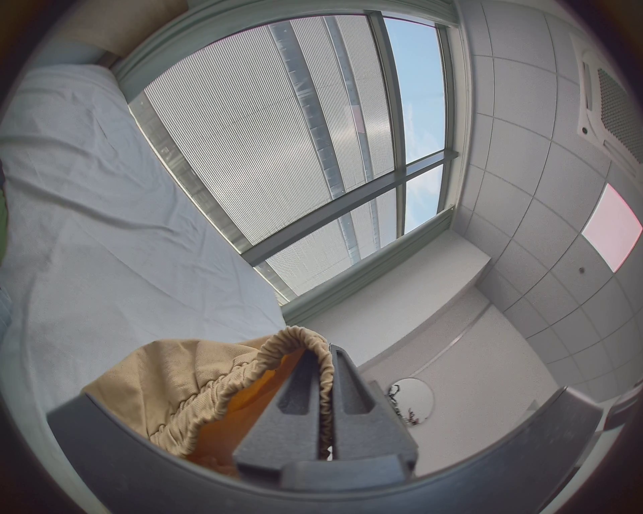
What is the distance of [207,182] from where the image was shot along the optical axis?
3.076 feet

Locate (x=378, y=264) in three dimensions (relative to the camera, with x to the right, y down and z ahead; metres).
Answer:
(0.673, 0.088, 1.985)

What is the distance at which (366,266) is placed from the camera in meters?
1.903

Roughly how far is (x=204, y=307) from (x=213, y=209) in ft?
2.599

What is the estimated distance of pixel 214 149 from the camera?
840 millimetres

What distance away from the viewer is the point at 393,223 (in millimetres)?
1947

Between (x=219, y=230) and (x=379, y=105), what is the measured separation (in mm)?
1590

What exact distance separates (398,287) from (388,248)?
52.2 cm

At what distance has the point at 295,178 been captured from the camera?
1.213 metres

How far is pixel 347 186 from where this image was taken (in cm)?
145.6

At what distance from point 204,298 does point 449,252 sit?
2.743 meters

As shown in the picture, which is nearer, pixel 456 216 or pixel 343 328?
pixel 343 328

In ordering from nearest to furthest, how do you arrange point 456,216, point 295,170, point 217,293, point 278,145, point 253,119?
point 217,293 → point 253,119 → point 278,145 → point 295,170 → point 456,216

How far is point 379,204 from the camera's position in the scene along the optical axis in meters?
1.651

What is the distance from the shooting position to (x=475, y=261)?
191.3cm

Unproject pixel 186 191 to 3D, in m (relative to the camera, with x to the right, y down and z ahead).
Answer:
(-0.863, -0.418, 0.893)

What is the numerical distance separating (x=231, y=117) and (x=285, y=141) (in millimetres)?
372

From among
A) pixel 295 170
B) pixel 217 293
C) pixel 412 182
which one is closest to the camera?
pixel 217 293

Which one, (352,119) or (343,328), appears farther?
(343,328)

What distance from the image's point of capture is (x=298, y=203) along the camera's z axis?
1366 mm

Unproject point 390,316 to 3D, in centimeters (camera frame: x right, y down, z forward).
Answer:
(79.5, 67.8, 185.5)

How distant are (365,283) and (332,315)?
22.10 inches

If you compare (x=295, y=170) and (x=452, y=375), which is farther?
(x=452, y=375)
